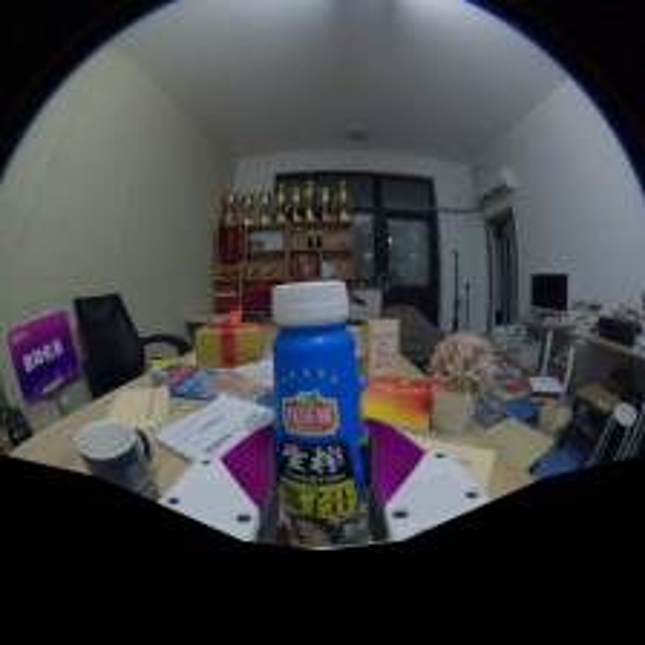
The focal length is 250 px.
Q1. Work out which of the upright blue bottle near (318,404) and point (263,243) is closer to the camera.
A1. The upright blue bottle near (318,404)

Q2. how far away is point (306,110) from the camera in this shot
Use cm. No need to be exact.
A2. 208 cm

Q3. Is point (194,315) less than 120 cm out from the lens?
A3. No

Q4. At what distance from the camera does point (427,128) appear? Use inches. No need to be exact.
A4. 88 in

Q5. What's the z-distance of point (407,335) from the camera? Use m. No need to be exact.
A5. 2.51 m

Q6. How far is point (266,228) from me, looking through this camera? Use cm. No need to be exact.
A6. 317 cm

